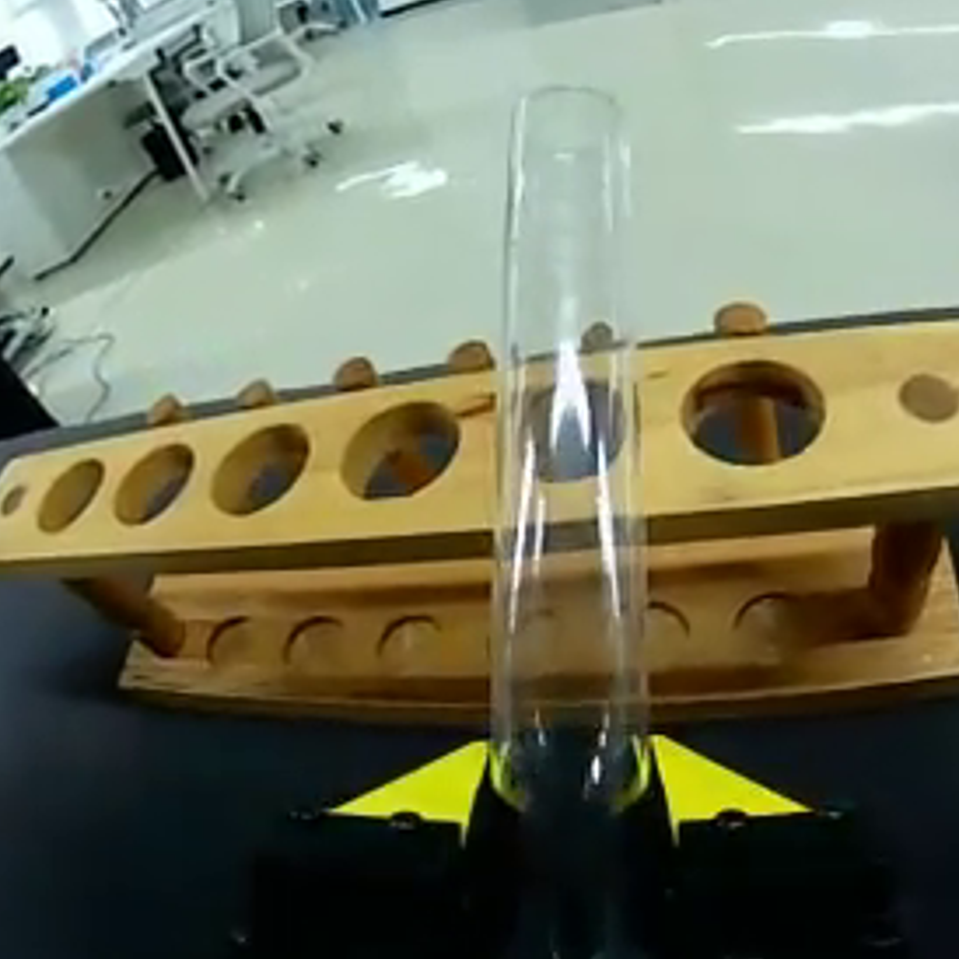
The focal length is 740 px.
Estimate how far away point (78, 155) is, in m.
2.712
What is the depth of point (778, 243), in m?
1.624
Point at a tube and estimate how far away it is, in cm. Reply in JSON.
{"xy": [572, 523], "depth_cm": 9.5}
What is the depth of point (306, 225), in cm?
222.1
